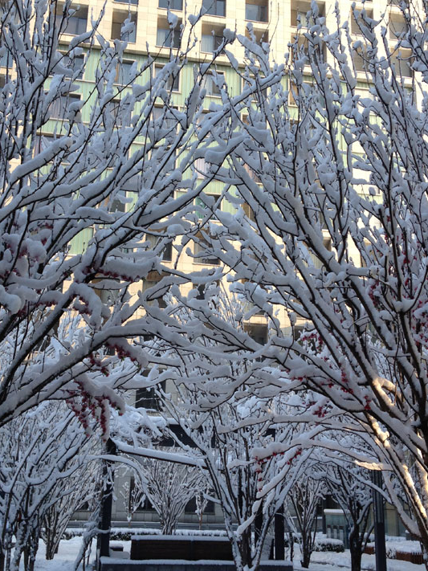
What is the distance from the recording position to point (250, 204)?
4838mm

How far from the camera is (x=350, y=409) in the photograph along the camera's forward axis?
4376mm

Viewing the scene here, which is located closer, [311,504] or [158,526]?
[311,504]

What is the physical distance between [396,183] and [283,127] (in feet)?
3.64

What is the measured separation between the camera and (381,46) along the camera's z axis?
88.5 feet

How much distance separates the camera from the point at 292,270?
15.8 feet

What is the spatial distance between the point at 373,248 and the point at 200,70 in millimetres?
2636

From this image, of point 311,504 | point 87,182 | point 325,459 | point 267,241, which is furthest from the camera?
point 311,504

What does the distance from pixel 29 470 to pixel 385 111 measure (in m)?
8.00

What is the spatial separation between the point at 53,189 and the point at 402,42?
351 centimetres

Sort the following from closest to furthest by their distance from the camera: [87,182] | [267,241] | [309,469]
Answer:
[87,182] < [267,241] < [309,469]

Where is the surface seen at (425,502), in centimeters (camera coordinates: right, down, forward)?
(184, 189, 512)

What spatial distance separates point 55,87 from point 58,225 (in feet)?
3.64

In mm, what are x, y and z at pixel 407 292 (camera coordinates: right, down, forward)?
(1613, 60, 4905)

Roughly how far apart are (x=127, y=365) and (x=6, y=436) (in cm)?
291

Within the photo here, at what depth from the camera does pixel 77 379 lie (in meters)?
4.03

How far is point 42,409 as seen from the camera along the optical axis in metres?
9.89

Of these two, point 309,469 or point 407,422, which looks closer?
point 407,422

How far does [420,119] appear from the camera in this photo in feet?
18.5

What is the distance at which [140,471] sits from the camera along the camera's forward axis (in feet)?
43.1

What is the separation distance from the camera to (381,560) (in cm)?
1391

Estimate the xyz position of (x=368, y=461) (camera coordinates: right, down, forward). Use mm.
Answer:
(1429, 1622, 5412)

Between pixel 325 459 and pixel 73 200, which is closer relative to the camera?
pixel 73 200
